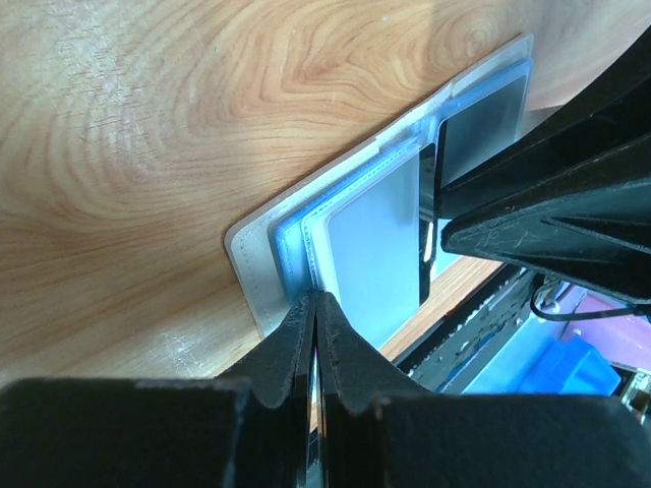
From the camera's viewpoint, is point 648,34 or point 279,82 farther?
point 648,34

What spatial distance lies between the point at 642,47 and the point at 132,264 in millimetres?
176

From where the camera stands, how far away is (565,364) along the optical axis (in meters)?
0.73

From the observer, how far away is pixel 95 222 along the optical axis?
9.0 cm

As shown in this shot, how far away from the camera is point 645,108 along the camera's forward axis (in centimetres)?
15.0

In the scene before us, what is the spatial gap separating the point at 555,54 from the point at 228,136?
7.62 inches

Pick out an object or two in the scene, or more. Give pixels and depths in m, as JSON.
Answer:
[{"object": "grey card", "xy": [372, 244], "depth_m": 0.160}, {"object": "dark card", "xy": [484, 121], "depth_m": 0.185}]

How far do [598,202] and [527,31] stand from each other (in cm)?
8.9

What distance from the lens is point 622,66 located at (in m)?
0.15

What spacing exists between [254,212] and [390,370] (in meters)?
0.06

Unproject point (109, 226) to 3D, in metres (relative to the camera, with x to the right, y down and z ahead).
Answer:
(-0.046, -0.004, 0.093)

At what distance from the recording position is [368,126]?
0.14 m

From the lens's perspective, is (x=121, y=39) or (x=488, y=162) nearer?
(x=121, y=39)

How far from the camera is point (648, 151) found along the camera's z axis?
0.437ft

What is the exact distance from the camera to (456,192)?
176 millimetres

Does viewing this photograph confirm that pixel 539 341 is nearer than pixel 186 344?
No

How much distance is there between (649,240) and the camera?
0.15 m

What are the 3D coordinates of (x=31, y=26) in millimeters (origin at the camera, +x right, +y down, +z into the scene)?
(-47, -34, 68)
